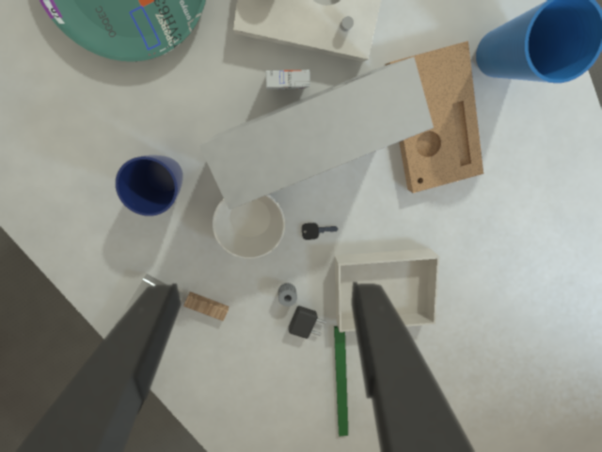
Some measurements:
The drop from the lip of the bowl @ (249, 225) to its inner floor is 1.2 inches.
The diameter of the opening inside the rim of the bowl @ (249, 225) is 3.1 inches.
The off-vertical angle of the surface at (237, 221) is 90 degrees.
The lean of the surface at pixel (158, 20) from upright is 90 degrees.
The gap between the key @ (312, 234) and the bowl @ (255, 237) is 1.2 inches.
